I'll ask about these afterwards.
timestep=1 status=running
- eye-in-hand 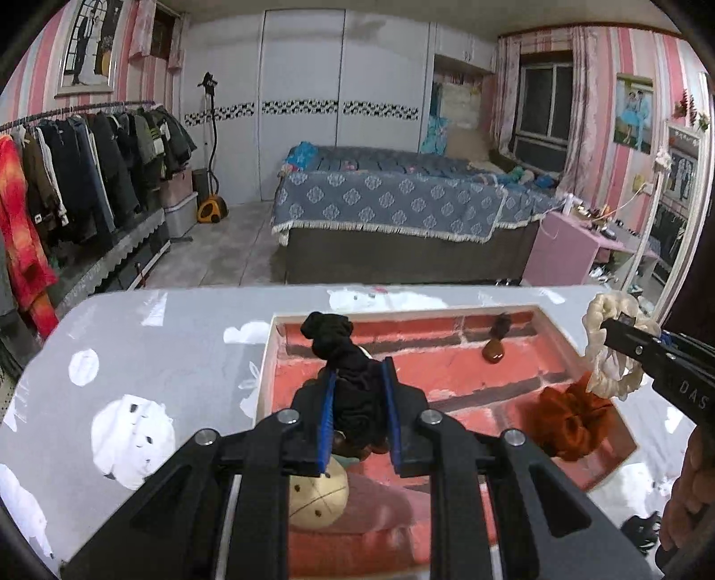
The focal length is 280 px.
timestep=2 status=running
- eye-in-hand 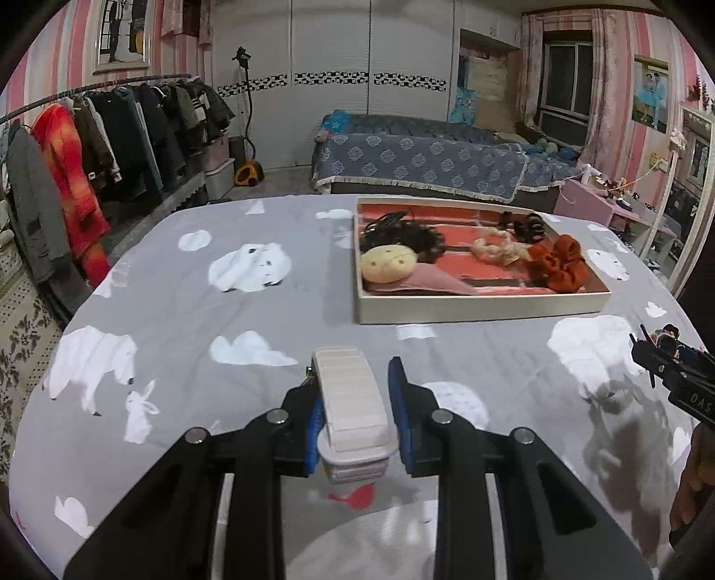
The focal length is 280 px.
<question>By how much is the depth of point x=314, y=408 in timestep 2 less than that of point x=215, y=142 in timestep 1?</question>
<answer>2.28 meters</answer>
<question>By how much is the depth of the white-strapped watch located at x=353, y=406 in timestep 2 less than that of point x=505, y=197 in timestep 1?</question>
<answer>1.33 meters</answer>
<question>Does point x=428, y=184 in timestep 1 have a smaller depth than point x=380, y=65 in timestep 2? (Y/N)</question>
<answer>Y</answer>
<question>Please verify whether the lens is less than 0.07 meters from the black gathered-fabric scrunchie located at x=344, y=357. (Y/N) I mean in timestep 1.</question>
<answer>N</answer>
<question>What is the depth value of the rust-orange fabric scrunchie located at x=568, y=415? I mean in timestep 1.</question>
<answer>about 0.16 meters</answer>
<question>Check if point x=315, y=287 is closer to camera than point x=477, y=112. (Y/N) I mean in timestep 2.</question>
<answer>Y</answer>
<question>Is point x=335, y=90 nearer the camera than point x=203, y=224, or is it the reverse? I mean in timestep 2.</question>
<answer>point x=203, y=224</answer>
